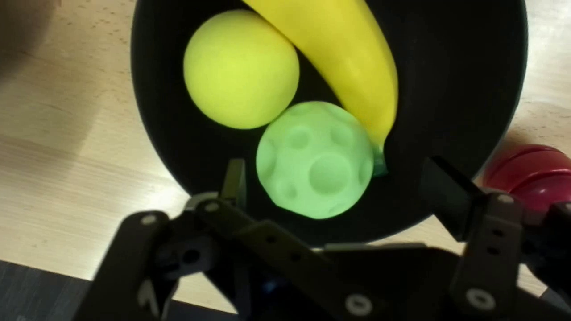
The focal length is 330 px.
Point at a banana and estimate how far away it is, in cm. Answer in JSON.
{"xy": [352, 57], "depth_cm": 15.5}
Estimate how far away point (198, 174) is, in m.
0.178
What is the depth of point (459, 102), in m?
0.169
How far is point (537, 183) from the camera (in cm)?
18.5
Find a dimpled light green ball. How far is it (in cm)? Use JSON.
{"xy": [314, 156], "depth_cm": 15.3}
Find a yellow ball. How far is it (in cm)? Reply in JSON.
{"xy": [240, 68], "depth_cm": 14.4}
